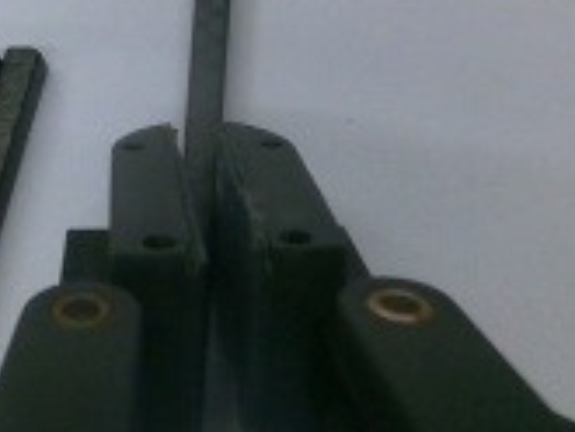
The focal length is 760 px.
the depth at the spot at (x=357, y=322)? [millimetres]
Roughly 70 millimetres.
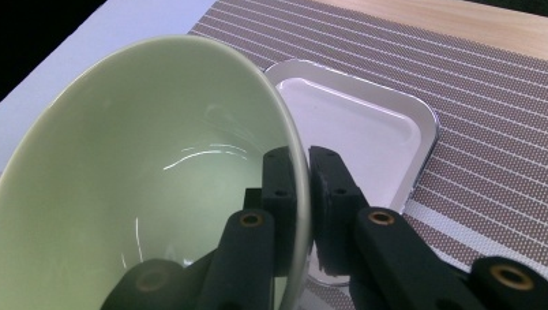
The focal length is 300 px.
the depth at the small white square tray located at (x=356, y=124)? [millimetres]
Roughly 241 millimetres.
